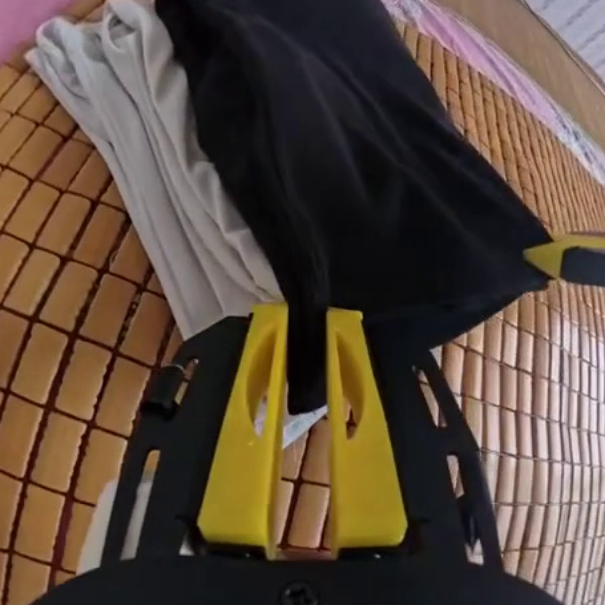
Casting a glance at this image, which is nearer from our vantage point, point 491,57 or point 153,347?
point 153,347

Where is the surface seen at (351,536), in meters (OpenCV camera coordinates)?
(0.009, 0.042, 0.060)

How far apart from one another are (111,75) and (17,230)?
149 mm

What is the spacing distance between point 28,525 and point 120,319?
156 millimetres

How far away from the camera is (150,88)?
248mm

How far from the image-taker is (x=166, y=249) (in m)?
0.25

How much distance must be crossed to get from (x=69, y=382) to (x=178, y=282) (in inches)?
4.00

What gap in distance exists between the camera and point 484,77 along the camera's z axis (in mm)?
640

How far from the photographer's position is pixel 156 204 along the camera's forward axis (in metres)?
0.25

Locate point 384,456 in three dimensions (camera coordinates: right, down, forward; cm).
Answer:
(1.7, 3.2, 7.4)

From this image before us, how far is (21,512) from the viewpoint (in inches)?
7.09

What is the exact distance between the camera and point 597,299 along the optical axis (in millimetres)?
511

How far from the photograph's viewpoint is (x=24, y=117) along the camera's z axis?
0.829 ft

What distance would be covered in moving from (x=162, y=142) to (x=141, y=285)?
0.344 ft

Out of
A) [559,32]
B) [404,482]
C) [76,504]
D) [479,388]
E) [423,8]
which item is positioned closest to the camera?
[404,482]

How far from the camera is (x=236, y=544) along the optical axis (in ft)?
0.20

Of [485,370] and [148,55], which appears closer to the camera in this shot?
[148,55]

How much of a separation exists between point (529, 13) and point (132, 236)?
1.82 metres

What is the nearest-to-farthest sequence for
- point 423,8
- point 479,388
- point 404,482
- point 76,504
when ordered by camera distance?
point 404,482 < point 76,504 < point 479,388 < point 423,8

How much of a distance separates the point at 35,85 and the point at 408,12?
69.8cm

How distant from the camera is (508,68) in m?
0.73

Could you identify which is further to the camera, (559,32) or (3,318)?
(559,32)

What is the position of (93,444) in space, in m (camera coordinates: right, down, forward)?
(-0.137, 0.093, 0.215)
